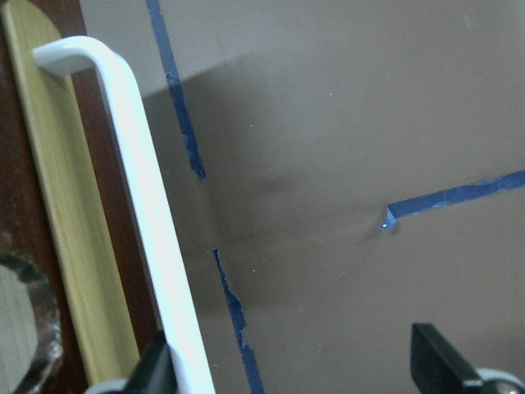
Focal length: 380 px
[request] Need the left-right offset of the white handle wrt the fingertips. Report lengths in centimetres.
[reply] left 9.0 cm
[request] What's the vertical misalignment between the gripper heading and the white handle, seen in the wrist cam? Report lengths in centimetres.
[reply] up 11.5 cm
